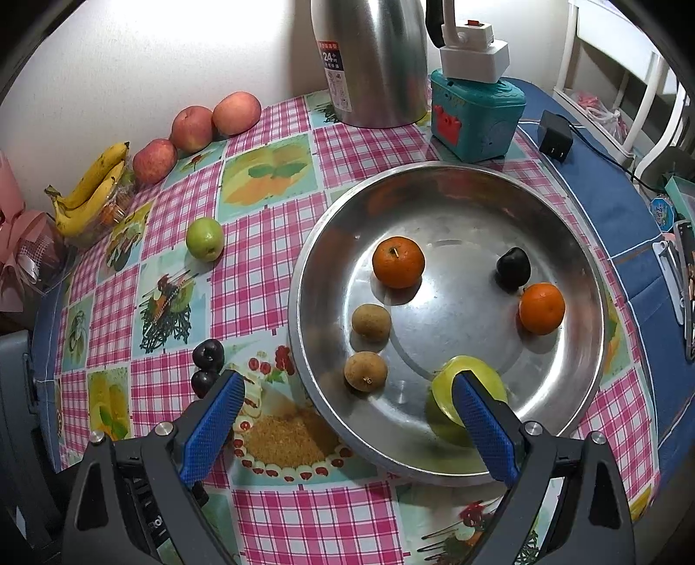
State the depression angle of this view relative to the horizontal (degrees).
Approx. 64°.
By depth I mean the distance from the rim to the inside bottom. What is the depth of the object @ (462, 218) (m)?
Approx. 0.03 metres.
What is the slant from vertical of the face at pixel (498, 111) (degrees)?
Approx. 4°.
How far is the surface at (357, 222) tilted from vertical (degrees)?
Approx. 37°.
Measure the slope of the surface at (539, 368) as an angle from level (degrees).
Approx. 7°.
